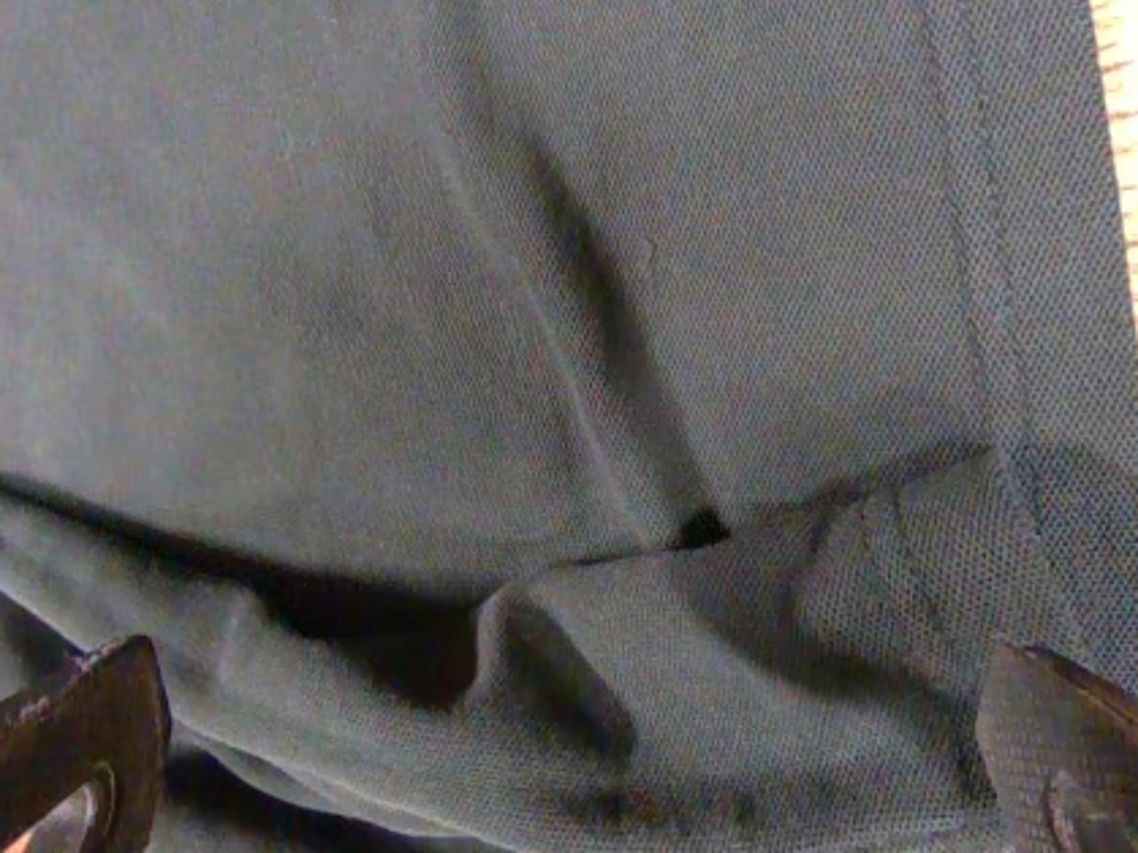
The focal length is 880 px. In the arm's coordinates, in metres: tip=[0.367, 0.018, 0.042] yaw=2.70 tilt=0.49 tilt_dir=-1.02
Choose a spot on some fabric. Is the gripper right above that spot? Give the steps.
Fabric: at (430, 273)
Spot straight below the gripper: (727, 529)
Gap right in the image ~ -0.057 m
Gap up in the image ~ 0.038 m
Image right, in the arm's axes = (cos(yaw), sin(yaw)) = (cos(2.70), sin(2.70)) = (-0.904, 0.427)
Image up, in the arm's axes = (-sin(yaw), cos(yaw)) = (-0.427, -0.904)
Move = gap right * image right + gap up * image up = -0.057 * (-0.904, 0.427) + 0.038 * (-0.427, -0.904) = (0.035, -0.059) m
New position = tip + move = (0.367, 0.018) + (0.035, -0.059) = (0.402, -0.041) m
Length of the move = sqrt(0.035**2 + (-0.059)**2) = 0.069 m
Lined up (within 0.02 m)? 0.069 >= 0.02, so no
